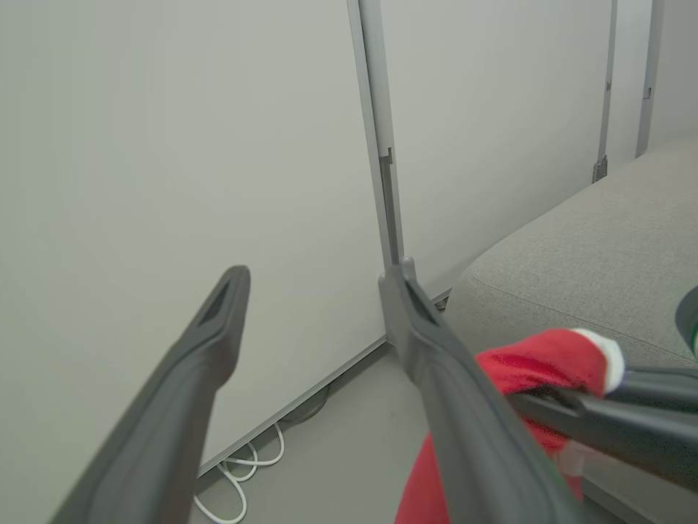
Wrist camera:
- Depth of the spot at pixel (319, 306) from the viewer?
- 71.2 centimeters
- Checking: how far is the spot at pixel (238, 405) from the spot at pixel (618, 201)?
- 76.6 centimeters
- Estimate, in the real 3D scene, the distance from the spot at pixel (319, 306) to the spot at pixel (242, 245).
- 21.3 centimeters
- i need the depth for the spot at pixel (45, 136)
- 38.2 centimeters
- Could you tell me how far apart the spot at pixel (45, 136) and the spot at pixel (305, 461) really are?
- 67.9 centimeters
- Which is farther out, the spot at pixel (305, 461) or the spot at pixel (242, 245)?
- the spot at pixel (305, 461)
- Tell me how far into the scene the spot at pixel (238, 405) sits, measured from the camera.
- 64.7 centimeters
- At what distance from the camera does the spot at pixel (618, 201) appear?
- 63.4 centimeters
